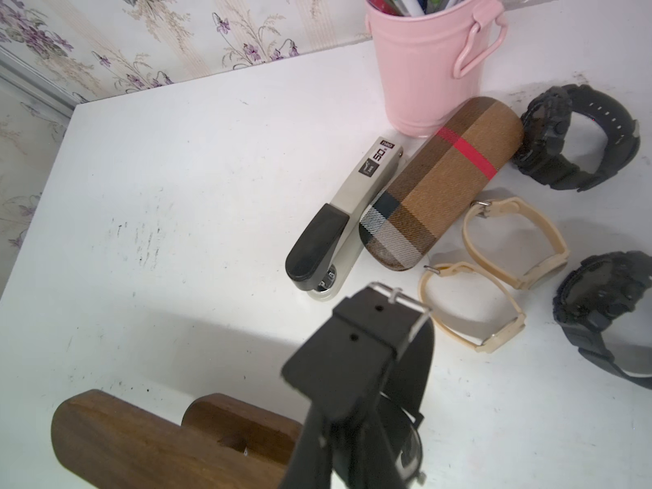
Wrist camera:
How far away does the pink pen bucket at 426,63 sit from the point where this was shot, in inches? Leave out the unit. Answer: 7.7
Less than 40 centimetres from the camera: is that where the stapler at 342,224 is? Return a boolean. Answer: true
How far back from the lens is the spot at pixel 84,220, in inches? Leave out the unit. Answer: 16.7
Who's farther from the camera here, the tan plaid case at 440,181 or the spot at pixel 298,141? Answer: spot at pixel 298,141
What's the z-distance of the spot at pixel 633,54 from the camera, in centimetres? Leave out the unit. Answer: 22.3
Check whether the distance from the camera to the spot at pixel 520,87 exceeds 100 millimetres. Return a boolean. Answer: true
